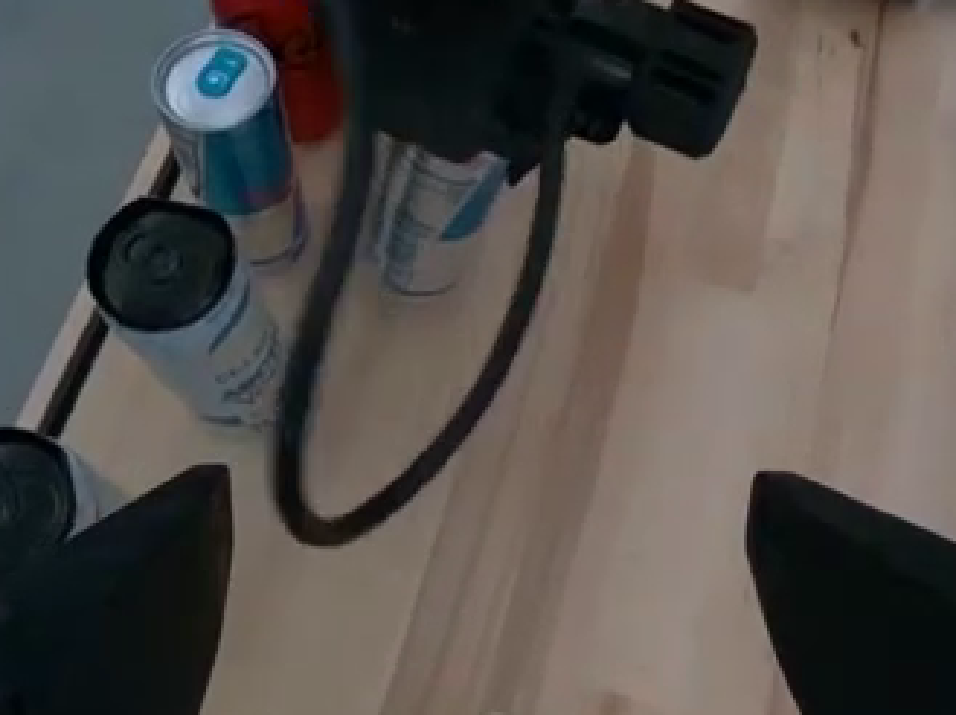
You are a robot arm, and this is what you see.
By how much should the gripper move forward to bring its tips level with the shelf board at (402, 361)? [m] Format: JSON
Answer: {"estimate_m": 0.366}
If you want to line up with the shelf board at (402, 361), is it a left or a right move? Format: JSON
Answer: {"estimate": "left"}
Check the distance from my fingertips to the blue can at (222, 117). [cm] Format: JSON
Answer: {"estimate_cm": 32.0}
